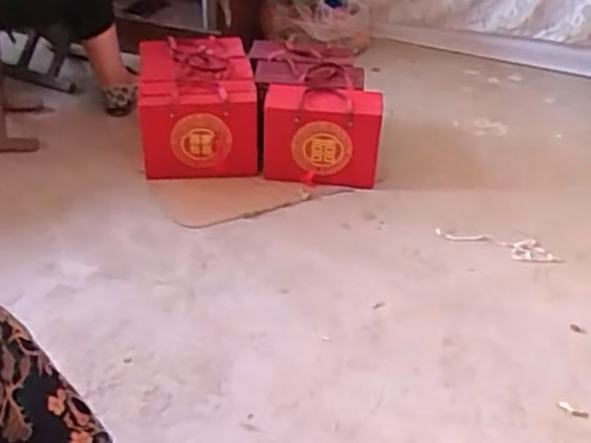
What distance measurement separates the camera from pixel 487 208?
154.7cm

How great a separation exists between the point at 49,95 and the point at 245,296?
90.9cm

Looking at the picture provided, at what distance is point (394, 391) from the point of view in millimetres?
1093

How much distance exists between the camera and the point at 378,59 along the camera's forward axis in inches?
82.07

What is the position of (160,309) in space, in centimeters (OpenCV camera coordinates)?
(-24.0, 15.6, 124.4)

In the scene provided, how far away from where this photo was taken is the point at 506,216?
5.025 ft

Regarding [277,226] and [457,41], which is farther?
[457,41]

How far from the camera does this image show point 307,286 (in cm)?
130.8

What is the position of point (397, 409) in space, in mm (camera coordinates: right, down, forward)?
(157, 289, 1066)

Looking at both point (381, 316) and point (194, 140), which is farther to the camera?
point (194, 140)

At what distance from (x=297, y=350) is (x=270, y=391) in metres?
0.102

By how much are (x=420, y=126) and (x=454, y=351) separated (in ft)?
2.704

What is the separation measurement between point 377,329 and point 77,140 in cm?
92.1

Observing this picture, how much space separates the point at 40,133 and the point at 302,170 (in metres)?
0.655

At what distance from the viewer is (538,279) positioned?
136.1 cm

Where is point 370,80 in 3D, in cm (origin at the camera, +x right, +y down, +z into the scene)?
(21.9, -40.8, 201.8)

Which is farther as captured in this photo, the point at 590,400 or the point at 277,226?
the point at 277,226

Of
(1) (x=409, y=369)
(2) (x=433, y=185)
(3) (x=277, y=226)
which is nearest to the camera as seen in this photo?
(1) (x=409, y=369)

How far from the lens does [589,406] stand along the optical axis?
1.095 meters

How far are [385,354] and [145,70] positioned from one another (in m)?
0.892

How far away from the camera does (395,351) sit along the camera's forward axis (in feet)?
3.854

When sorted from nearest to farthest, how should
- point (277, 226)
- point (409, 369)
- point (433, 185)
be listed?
1. point (409, 369)
2. point (277, 226)
3. point (433, 185)

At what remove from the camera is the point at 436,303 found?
4.150 feet
